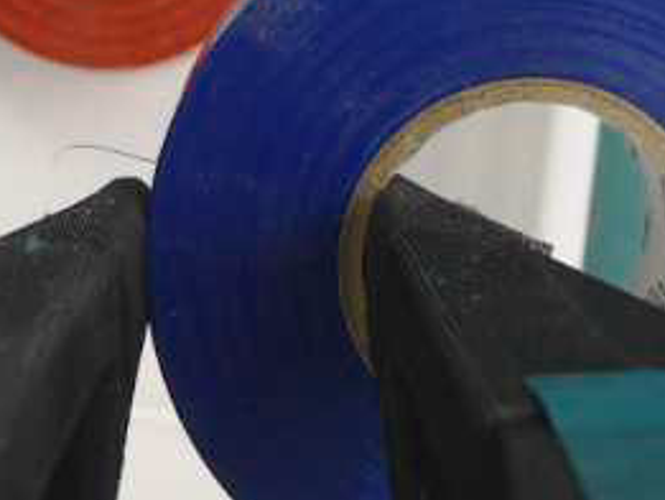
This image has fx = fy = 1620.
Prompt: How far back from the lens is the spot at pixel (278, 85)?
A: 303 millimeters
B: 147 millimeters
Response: B

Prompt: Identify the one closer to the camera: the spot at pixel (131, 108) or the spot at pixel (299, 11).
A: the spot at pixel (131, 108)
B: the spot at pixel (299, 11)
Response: B

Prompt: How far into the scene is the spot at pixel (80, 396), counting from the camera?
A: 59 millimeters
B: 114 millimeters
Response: B

